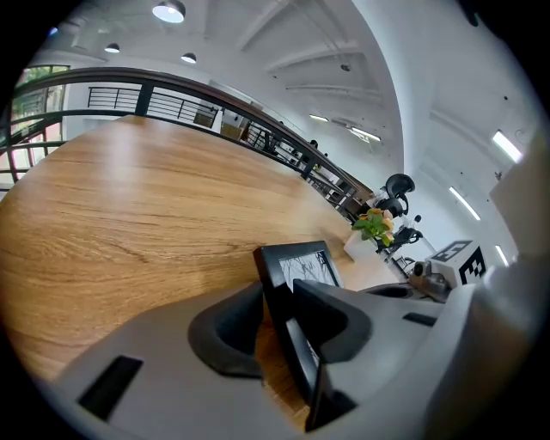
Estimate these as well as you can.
### Is the point at (192, 226) nearer the camera than the point at (380, 168), or is it the reverse? Tell me briefly.
Should be the point at (192, 226).

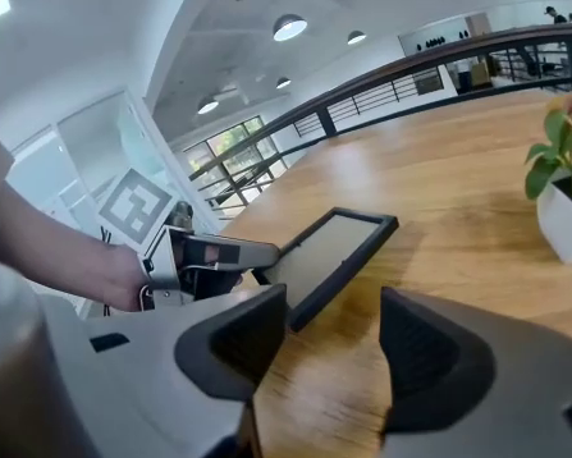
### Is the point at (484, 44) nearer the camera than the point at (172, 210), or is it the reverse? Tell me briefly.
Should be the point at (172, 210).

